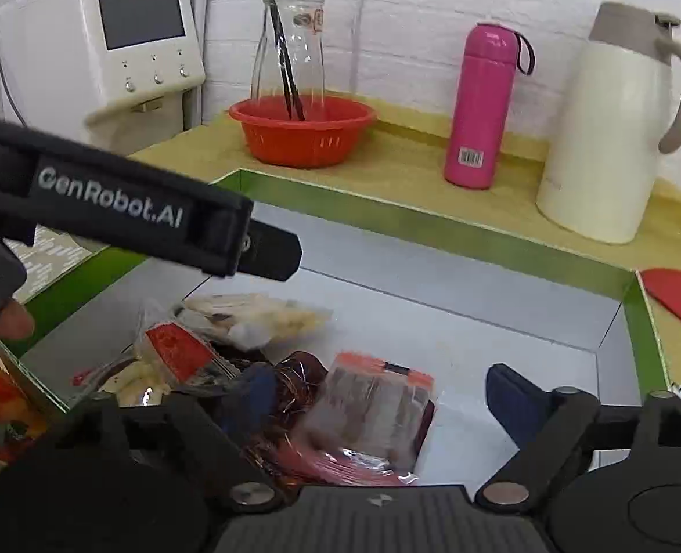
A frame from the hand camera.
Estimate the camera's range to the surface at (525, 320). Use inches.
10.3 in
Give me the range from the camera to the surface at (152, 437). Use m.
0.080 m
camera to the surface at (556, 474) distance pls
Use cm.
5.9 cm
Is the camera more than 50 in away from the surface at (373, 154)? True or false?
false
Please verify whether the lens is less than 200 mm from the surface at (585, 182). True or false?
false
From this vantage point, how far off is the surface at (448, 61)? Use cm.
50.5 cm
